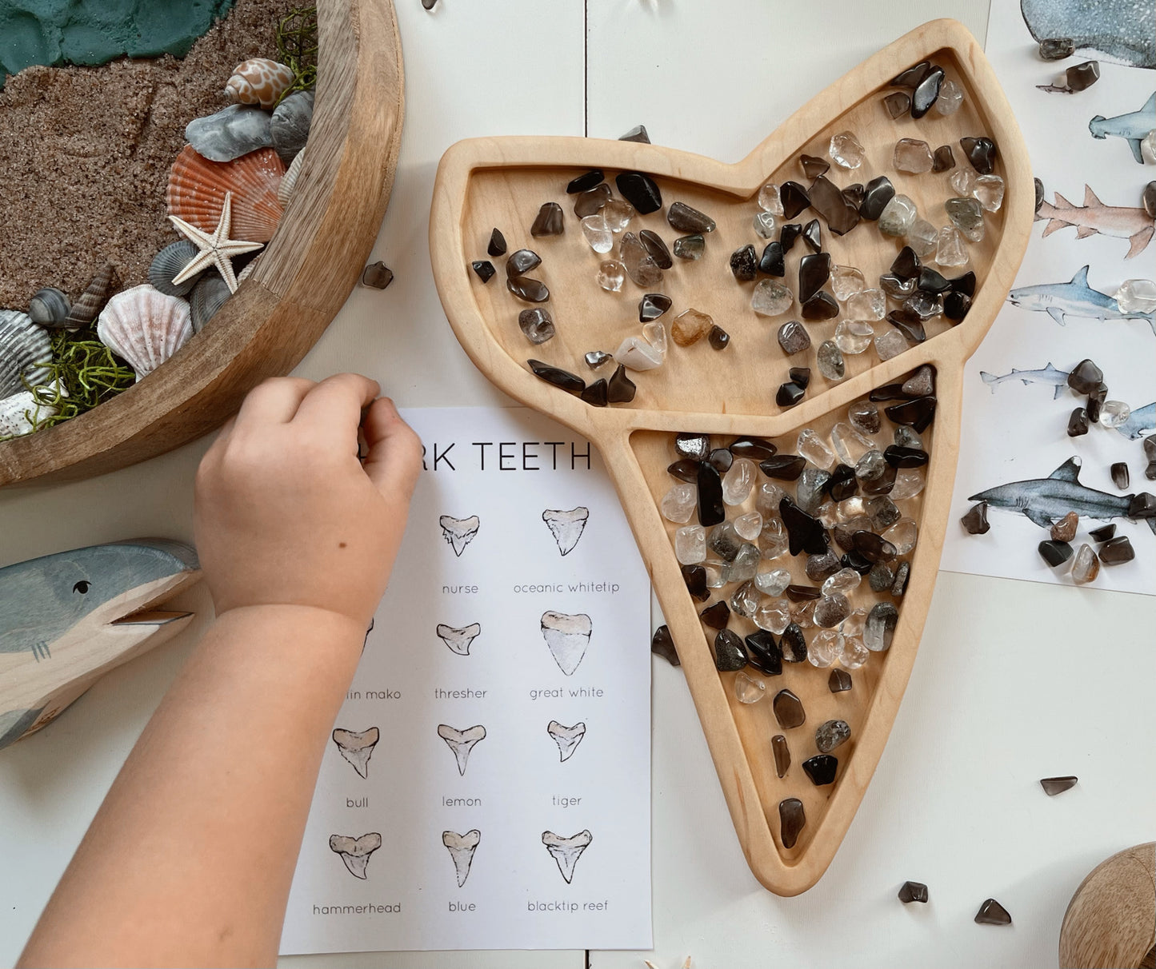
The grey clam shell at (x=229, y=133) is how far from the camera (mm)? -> 430 mm
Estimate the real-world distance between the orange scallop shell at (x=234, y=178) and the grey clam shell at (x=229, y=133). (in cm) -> 1.7 cm
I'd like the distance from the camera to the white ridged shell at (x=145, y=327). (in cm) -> 42.4 cm
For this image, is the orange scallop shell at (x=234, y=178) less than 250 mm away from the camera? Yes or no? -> No
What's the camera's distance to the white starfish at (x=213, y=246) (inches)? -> 16.6 in
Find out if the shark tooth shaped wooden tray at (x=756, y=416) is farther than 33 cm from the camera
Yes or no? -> Yes
